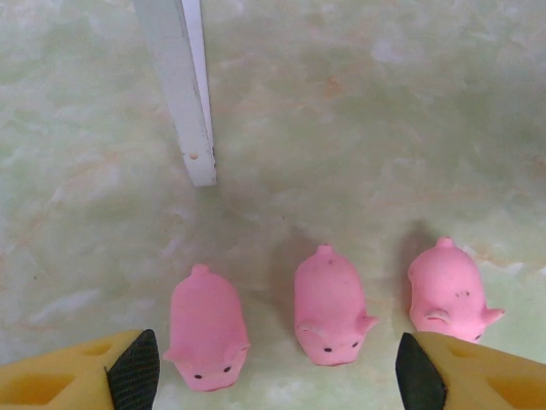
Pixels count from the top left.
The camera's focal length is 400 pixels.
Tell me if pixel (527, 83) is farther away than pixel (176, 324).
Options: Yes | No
Yes
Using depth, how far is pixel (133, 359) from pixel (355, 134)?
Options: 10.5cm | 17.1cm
17.1cm
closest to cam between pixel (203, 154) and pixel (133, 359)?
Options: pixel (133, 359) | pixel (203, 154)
pixel (133, 359)
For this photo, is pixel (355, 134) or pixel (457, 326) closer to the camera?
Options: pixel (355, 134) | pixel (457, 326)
pixel (457, 326)
